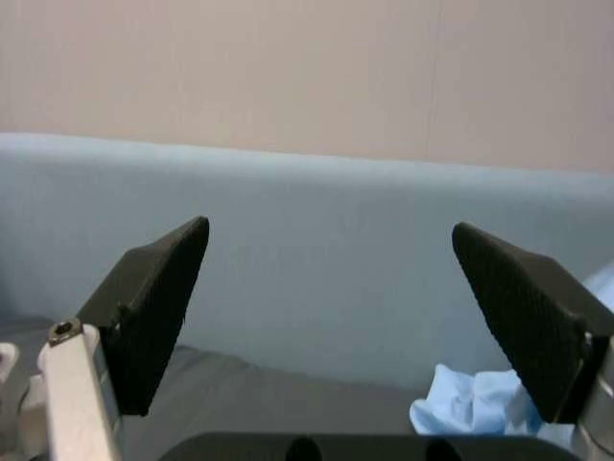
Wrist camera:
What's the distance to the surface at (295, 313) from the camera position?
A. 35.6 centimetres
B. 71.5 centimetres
B.
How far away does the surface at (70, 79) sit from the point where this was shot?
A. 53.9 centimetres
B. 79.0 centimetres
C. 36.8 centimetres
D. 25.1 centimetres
B.
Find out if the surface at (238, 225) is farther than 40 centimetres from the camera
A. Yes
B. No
A.
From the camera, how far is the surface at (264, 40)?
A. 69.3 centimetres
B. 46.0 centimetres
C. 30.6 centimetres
A.
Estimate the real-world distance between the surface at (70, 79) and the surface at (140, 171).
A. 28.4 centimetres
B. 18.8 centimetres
A.
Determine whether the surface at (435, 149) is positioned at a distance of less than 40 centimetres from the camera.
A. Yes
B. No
B.
